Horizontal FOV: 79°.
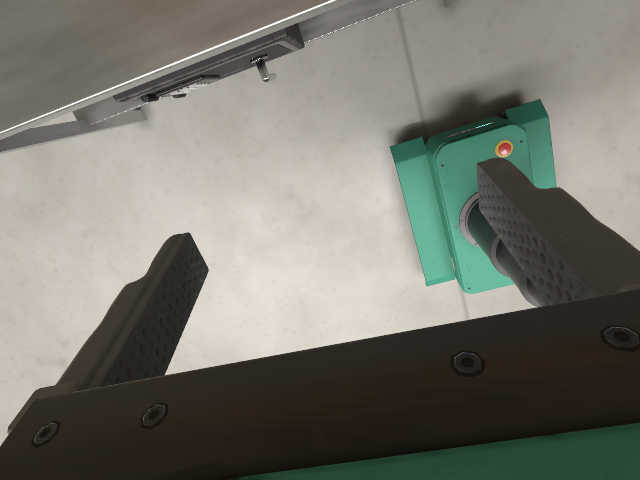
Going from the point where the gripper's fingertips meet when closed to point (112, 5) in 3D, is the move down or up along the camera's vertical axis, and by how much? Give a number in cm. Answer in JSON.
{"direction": "up", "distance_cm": 24.5}

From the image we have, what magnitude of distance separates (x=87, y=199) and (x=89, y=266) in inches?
11.55

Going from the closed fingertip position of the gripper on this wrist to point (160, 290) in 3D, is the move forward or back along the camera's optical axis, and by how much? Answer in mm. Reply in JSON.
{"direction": "back", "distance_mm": 25}

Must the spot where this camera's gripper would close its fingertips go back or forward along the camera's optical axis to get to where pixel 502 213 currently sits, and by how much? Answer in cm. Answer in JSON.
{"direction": "back", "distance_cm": 3.2}

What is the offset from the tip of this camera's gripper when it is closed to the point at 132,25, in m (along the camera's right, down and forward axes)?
(-0.209, -0.227, 0.275)

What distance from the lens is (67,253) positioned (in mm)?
1586

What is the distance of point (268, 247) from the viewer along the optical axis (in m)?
1.517

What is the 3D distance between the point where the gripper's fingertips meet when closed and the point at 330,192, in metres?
1.274

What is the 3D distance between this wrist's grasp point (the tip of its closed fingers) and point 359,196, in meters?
1.278

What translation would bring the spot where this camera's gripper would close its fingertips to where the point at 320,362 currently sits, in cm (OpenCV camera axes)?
(-0.4, 2.8, -8.8)

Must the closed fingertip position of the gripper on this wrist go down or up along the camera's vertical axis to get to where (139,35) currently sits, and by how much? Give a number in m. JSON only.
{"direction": "up", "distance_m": 0.218}

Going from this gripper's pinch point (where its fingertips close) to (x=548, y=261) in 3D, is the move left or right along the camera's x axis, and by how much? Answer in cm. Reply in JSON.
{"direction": "right", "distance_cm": 5.1}

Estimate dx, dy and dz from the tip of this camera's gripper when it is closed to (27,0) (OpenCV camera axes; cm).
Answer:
(-32.2, -25.2, 27.2)

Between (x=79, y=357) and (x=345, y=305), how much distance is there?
1.520m

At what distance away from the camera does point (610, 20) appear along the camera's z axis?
3.793ft

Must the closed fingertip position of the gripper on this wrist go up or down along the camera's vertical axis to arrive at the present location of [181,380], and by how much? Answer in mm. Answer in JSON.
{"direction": "down", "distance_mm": 33}

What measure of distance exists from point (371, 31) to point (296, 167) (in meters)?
0.491

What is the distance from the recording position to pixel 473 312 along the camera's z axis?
5.154ft

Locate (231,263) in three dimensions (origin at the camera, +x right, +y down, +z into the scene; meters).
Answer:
(-0.352, 0.094, 1.555)

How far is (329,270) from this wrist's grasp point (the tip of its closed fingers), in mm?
1393
